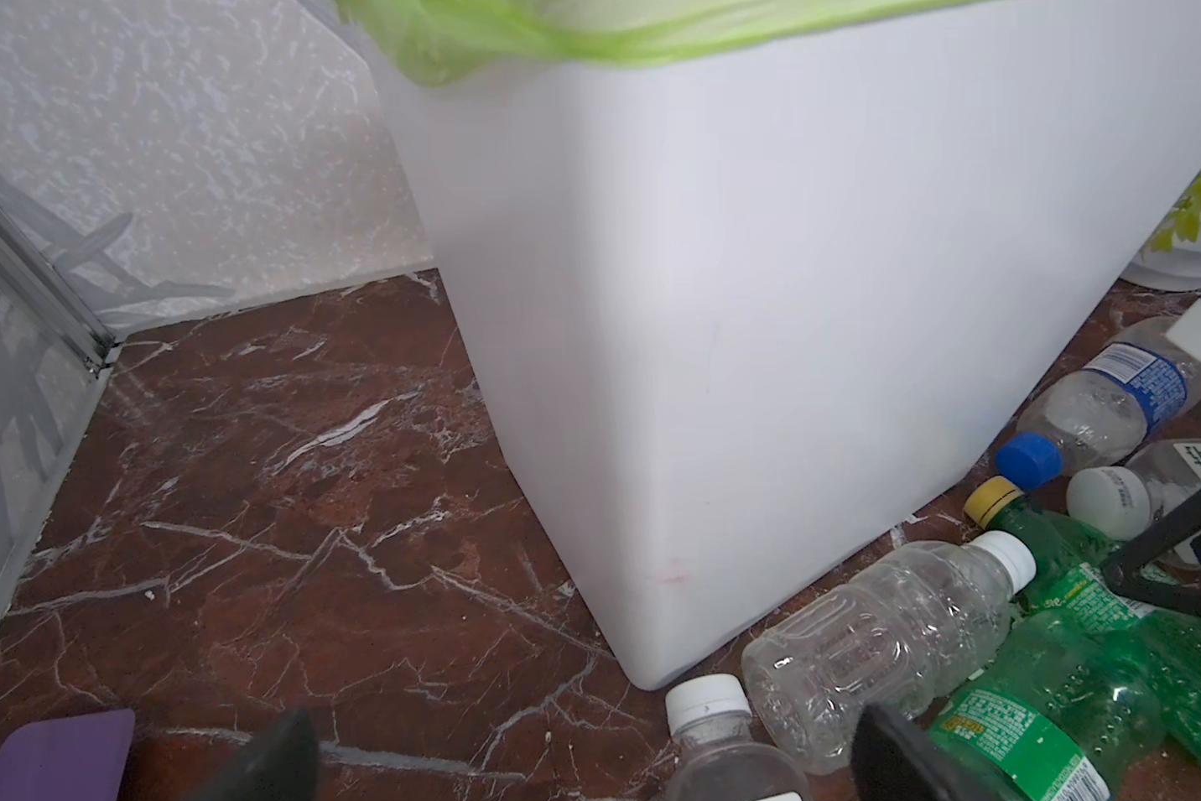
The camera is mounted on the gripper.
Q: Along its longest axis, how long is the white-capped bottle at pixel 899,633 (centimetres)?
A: 16.8 centimeters.
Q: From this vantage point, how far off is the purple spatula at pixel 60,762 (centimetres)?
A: 29.5 centimeters.
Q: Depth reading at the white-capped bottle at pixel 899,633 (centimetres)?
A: 26.1 centimeters.
